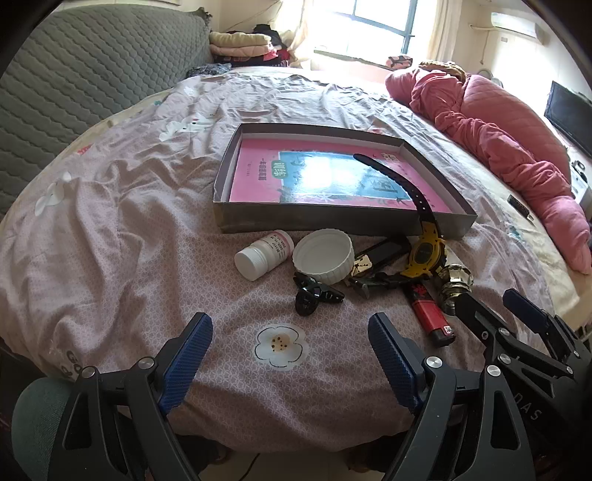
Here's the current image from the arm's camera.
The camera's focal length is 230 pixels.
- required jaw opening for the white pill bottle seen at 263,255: 26 millimetres.
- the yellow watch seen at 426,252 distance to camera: 196 millimetres.
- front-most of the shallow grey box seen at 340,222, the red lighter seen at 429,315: The red lighter.
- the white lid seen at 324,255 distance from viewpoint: 181 millimetres.
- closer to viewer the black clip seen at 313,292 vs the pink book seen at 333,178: The black clip.
